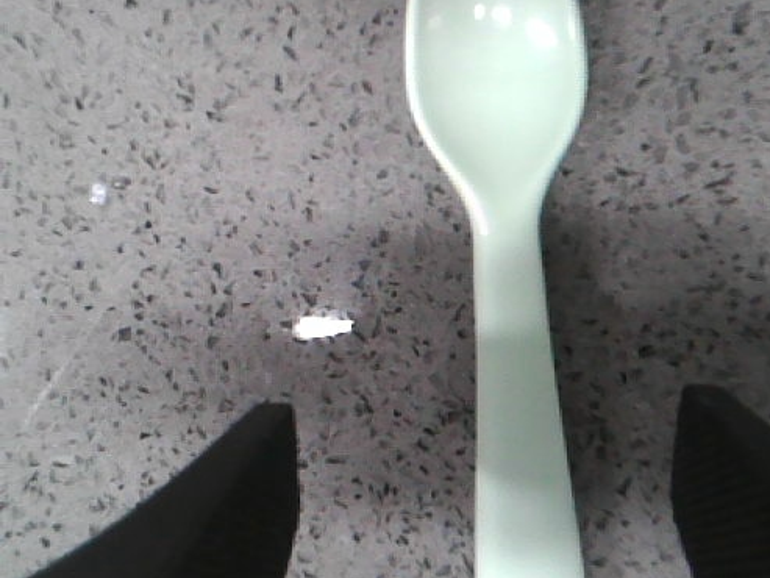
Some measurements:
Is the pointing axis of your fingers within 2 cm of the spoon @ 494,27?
nope

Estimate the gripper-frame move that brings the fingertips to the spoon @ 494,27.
right 0.3 cm, up 5.9 cm, forward 4.3 cm

